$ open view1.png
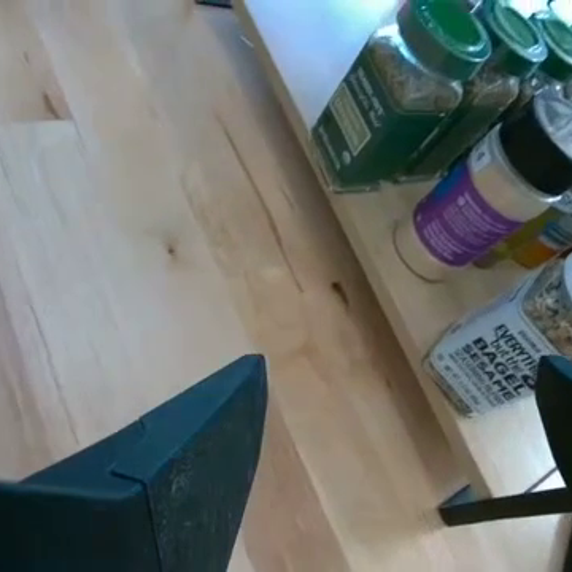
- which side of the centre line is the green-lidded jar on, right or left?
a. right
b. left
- a
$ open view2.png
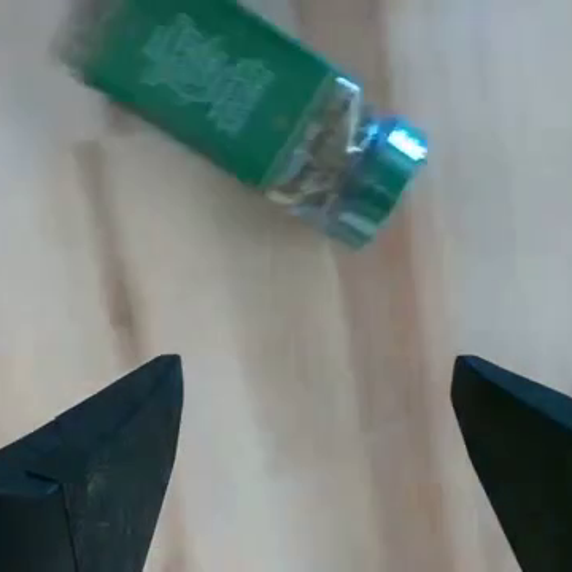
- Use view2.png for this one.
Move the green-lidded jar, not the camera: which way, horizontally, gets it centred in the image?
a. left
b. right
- b
